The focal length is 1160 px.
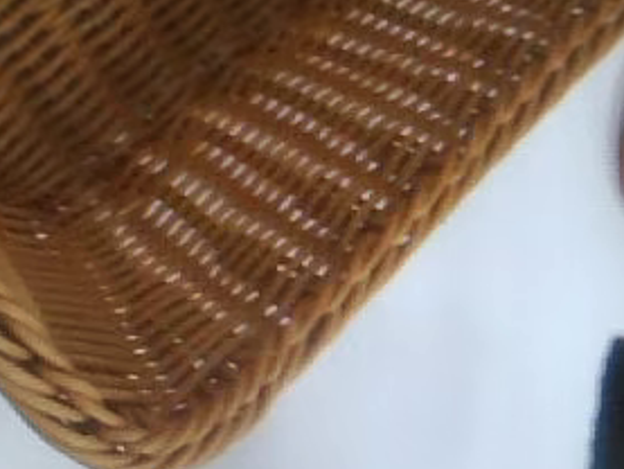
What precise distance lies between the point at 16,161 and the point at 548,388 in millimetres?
283

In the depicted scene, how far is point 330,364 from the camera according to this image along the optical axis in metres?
0.421

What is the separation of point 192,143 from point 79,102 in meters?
0.034

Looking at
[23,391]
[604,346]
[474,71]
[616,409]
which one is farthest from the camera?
[604,346]

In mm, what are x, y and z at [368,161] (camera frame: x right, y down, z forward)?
(14, -19, 302)

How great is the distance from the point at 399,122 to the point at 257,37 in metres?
0.059

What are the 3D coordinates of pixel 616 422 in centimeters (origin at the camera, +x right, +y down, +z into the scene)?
(3.1, 1.9, 12.2)

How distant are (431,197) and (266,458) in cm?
16.2

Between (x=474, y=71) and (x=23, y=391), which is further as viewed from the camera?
(x=474, y=71)

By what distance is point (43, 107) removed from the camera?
0.995ft

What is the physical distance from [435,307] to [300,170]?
157mm

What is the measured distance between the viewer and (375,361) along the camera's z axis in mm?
436

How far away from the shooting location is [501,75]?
308mm

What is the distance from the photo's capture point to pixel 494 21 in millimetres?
323

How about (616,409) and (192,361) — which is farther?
(192,361)

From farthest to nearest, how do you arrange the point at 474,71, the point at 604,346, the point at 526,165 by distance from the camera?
the point at 604,346
the point at 526,165
the point at 474,71

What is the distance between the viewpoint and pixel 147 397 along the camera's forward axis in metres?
0.262

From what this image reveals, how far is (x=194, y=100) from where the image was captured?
0.332m

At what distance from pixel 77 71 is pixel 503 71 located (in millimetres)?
113

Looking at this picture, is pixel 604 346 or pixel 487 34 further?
pixel 604 346

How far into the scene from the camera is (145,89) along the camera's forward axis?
12.65 inches

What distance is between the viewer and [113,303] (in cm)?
29.0

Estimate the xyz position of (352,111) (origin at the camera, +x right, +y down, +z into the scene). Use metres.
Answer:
(0.011, -0.033, 0.316)
